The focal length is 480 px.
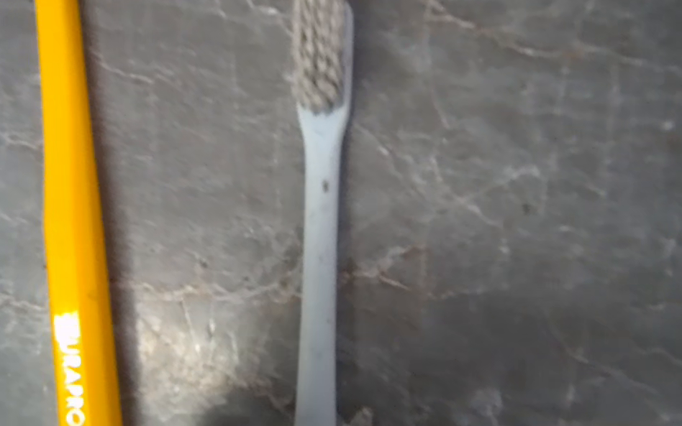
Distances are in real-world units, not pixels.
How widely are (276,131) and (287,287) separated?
0.097ft

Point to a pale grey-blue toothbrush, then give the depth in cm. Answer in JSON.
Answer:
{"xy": [319, 266], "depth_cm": 9.4}

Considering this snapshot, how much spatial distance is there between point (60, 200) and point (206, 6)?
0.154ft

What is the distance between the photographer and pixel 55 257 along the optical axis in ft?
0.311

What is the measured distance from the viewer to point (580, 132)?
0.091 metres

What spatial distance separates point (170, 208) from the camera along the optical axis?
0.100m

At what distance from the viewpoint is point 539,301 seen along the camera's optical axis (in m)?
0.093

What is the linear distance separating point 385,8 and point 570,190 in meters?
0.046

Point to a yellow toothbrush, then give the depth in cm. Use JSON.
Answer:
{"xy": [72, 236], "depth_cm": 9.4}

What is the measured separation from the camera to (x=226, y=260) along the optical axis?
0.099 m

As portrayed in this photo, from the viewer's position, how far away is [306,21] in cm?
8.5

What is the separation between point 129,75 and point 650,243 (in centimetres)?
10.5

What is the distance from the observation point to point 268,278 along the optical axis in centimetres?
9.8

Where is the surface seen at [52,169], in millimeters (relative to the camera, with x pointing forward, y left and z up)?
(95, 59, 8)

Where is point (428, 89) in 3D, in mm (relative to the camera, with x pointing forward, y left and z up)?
(93, -16, 21)

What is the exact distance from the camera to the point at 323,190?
9.0cm
